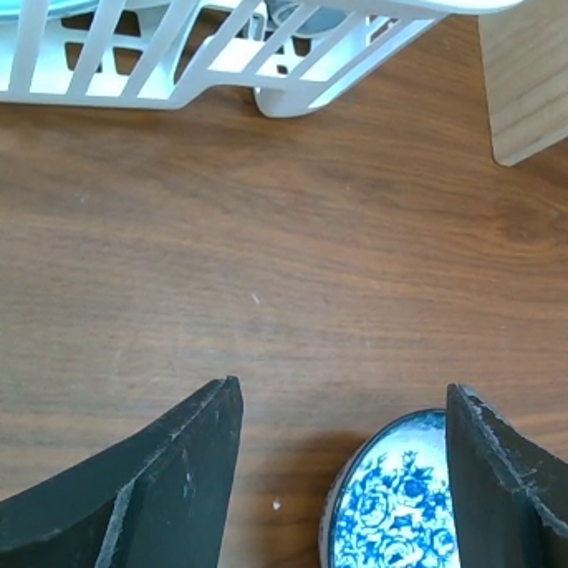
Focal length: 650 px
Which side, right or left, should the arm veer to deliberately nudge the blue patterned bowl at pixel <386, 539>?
right
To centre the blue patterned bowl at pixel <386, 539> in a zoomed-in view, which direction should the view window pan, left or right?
right
